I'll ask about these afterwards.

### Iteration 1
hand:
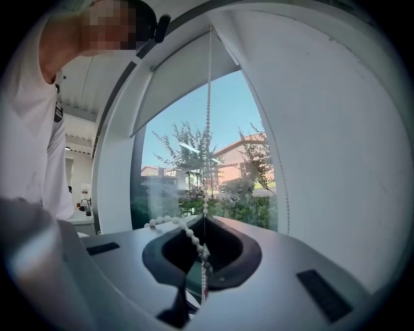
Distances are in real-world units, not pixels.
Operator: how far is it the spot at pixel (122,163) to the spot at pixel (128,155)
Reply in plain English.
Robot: The direct distance between the spot at pixel (122,163) and the spot at pixel (128,155) works out to 6.2 cm.

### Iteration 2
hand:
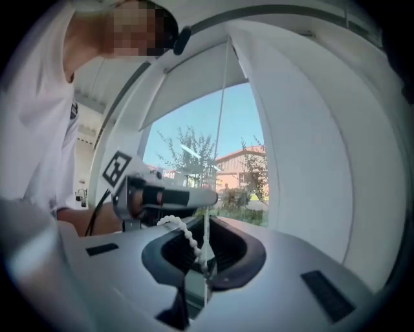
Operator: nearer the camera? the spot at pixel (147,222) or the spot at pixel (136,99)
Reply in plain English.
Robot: Between the spot at pixel (147,222) and the spot at pixel (136,99), the one more in the foreground is the spot at pixel (147,222).
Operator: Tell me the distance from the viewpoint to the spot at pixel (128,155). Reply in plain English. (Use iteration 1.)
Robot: The spot at pixel (128,155) sits 55.3 cm from the camera.
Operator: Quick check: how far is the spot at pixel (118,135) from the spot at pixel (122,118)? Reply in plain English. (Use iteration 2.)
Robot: The straight-line distance between the spot at pixel (118,135) and the spot at pixel (122,118) is 13.5 cm.
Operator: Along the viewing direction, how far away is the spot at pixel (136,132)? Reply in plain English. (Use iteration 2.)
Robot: The z-distance from the camera to the spot at pixel (136,132) is 60.4 cm.
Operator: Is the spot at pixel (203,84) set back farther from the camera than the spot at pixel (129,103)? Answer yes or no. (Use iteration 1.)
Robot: no
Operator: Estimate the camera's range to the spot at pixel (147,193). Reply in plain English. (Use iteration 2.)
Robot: In camera coordinates, the spot at pixel (147,193) has a depth of 12.0 cm.
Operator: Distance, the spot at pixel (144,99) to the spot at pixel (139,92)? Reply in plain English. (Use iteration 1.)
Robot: The vector from the spot at pixel (144,99) to the spot at pixel (139,92) has a length of 16.7 cm.
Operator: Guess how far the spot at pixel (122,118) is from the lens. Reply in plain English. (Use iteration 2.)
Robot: From where the picture was taken, the spot at pixel (122,118) is about 51.2 cm away.
